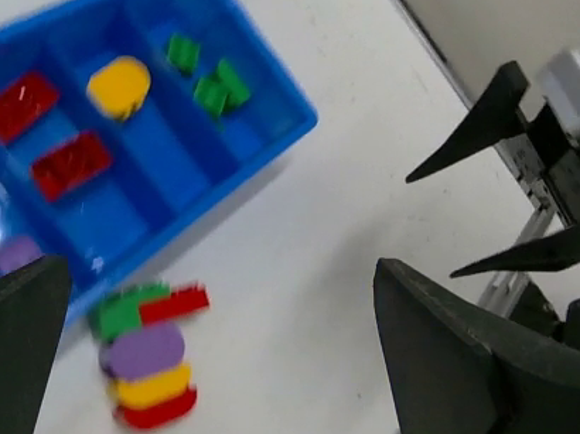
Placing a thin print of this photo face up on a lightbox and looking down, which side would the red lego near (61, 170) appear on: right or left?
left
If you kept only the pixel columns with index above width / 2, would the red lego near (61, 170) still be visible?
no
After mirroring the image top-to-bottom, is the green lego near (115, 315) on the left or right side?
left
